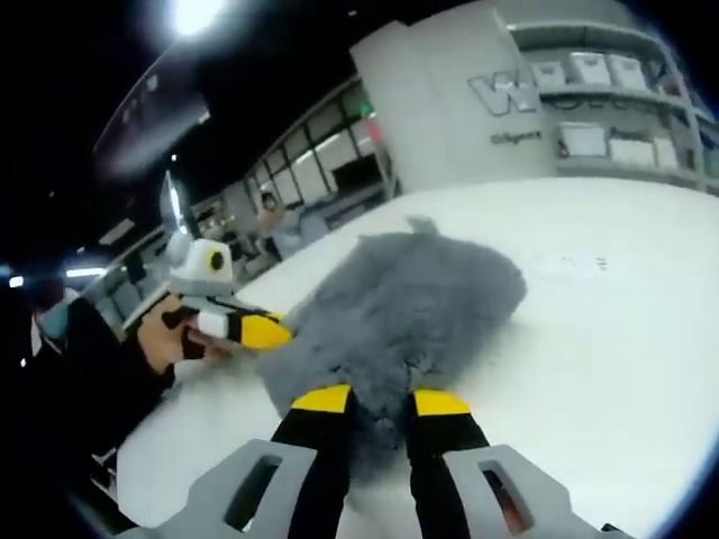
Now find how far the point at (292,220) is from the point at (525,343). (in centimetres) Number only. 244.9
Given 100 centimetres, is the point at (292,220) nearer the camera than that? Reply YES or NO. NO
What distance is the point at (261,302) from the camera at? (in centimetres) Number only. 43.5
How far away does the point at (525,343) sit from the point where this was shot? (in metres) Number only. 0.153
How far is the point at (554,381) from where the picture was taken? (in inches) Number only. 4.5
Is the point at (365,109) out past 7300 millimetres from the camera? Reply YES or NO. NO
